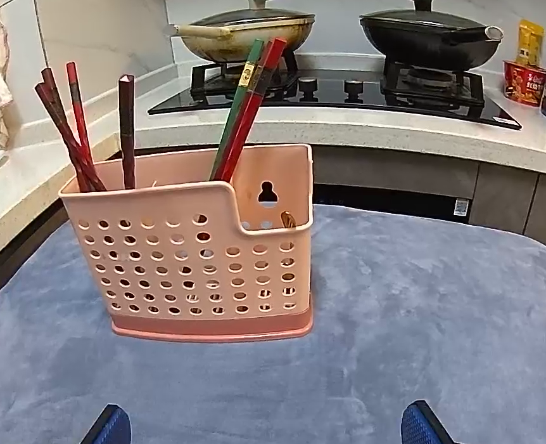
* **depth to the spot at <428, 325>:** 32 centimetres
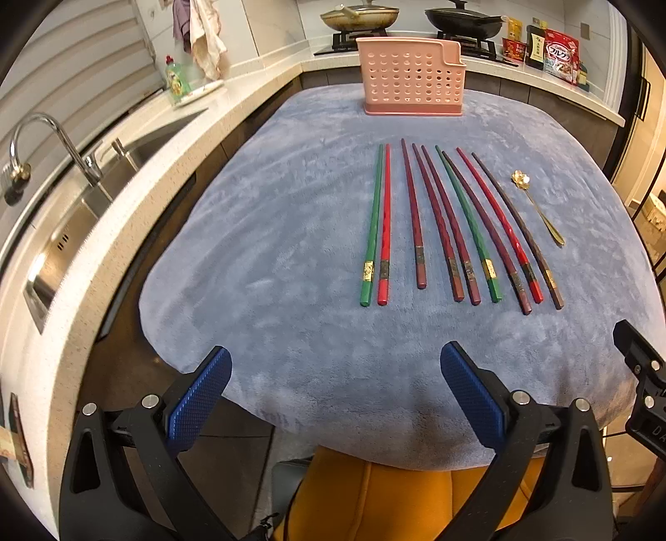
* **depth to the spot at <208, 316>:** 22 centimetres
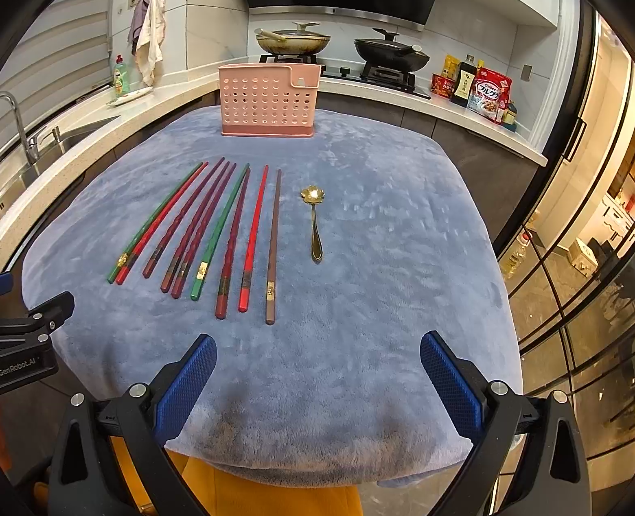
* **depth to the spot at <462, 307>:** 23 centimetres
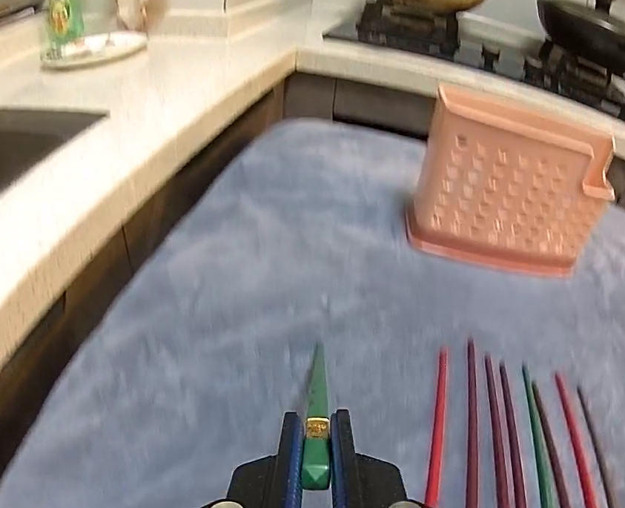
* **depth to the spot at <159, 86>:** 57 centimetres
